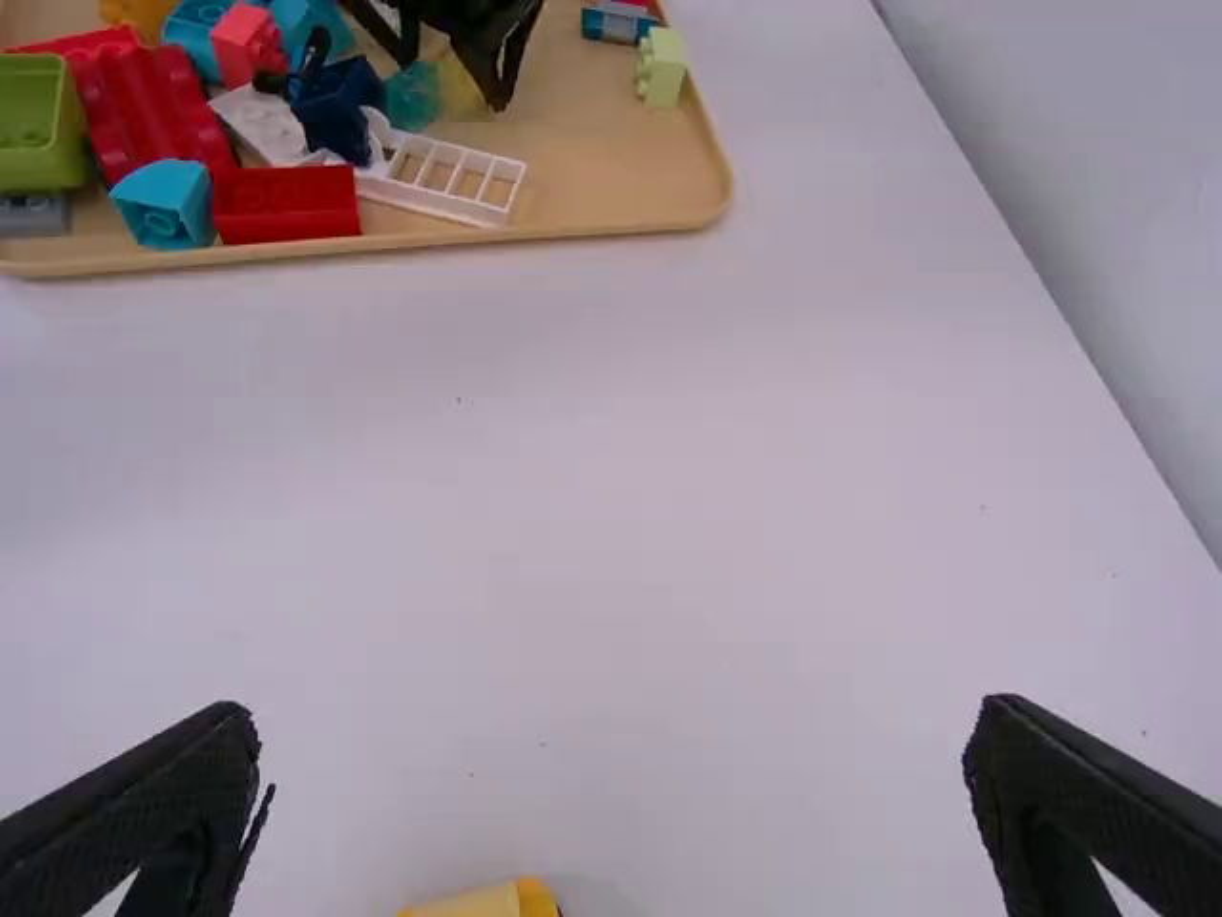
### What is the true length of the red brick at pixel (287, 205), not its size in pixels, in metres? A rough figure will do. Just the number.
0.06

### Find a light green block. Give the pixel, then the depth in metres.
(659, 69), 0.43 m

